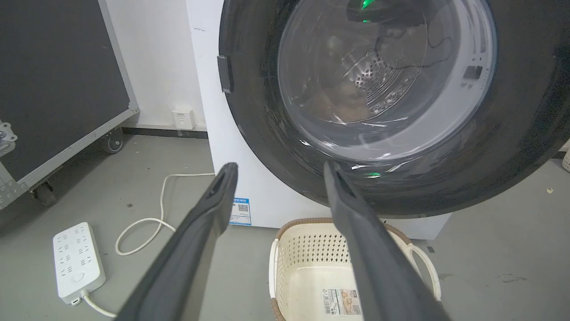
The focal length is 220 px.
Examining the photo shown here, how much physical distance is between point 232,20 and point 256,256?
56.2cm

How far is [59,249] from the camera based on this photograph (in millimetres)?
581

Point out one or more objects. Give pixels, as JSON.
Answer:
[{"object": "door", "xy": [512, 133]}]

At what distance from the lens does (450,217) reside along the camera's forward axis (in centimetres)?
71.9

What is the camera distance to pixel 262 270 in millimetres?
568

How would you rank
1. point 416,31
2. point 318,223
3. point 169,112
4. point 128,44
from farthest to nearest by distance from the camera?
1. point 169,112
2. point 128,44
3. point 318,223
4. point 416,31

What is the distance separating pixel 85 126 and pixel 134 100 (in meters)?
0.313

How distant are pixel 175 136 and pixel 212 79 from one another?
0.908 metres

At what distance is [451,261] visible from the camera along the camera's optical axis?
0.594 meters

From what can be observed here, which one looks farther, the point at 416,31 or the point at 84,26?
the point at 84,26

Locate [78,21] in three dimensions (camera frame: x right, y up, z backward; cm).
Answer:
(-75.4, 48.5, -74.8)

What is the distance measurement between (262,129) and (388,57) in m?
0.271

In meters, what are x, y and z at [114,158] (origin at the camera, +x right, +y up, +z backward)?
(-0.813, -0.019, -1.018)

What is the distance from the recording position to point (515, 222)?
698 mm

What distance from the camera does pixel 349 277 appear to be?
0.551 metres

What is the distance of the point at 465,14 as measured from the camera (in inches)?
12.34

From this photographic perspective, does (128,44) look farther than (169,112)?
No

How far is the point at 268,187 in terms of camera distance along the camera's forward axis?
0.556 meters
